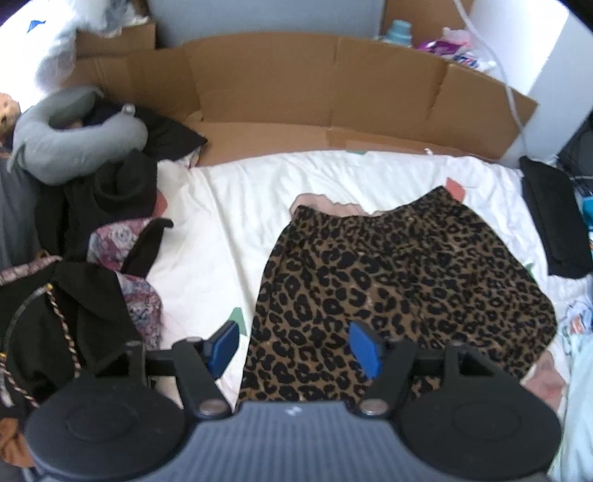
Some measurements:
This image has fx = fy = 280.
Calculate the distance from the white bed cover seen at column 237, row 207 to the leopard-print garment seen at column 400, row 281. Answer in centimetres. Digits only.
28.4

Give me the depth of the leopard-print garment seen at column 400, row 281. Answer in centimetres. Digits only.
36.9

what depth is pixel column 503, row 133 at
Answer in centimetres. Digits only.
43.9

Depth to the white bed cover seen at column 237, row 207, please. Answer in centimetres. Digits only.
44.2

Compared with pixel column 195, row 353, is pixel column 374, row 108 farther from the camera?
yes

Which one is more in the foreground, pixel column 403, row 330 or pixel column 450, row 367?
pixel column 450, row 367

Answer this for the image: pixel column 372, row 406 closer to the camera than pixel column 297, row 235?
yes

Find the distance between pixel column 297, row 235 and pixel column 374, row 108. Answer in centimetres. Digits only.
33.5

